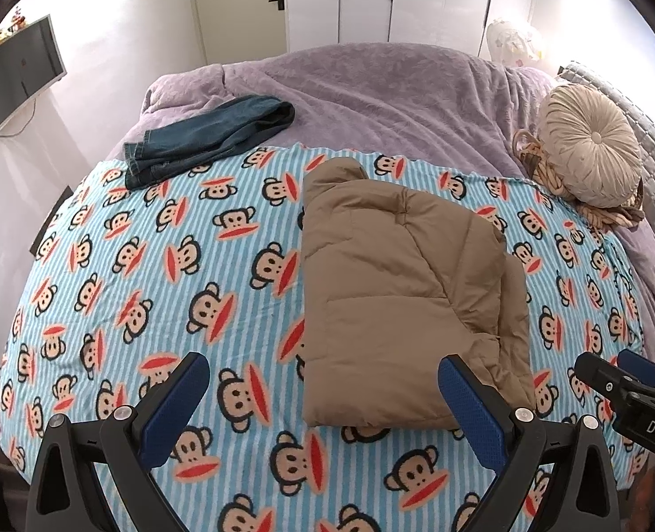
Question: From the camera, how far is the monkey-print blanket located at x=164, y=257? If it isn't there, say 'missing'.
Answer: 39.5 centimeters.

Question: What's the camera's distance to the surface at x=297, y=496?
Answer: 23.0 centimeters.

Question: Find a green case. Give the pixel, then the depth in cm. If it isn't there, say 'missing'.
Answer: missing

